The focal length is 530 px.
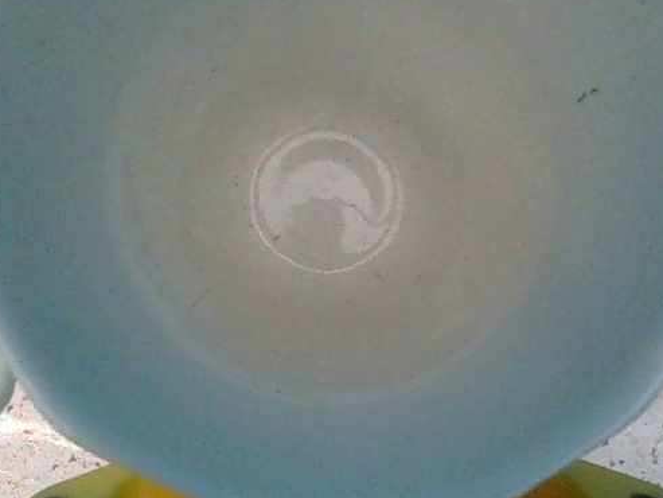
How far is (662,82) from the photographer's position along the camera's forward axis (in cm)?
6.0

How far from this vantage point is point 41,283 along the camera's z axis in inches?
2.40

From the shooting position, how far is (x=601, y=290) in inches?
2.62

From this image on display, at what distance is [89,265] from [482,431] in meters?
0.056

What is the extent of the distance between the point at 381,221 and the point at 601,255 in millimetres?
89

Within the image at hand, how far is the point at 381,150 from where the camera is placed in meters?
0.147

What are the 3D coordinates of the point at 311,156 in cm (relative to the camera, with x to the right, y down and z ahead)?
(-0.6, -2.7, 15.3)

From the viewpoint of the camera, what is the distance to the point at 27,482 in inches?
6.50

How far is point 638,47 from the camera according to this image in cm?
6.1

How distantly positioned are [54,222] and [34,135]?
0.011 metres

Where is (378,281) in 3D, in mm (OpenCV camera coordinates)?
(13, 9, 150)

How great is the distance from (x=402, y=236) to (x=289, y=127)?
44mm

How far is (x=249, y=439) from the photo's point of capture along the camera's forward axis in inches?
2.54

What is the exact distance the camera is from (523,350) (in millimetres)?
73

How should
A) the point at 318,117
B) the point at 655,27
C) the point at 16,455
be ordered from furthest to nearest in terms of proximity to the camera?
the point at 16,455, the point at 318,117, the point at 655,27

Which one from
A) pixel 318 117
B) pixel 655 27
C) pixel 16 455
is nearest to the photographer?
pixel 655 27

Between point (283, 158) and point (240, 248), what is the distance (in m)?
0.030

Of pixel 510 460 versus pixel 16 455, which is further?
pixel 16 455

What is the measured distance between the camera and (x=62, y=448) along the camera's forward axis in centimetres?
16.5

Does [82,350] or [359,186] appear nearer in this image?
[82,350]

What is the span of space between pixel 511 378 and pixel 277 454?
32 millimetres

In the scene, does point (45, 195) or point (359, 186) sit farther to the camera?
point (359, 186)

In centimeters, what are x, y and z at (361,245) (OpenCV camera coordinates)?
(0.9, -0.1, 15.5)
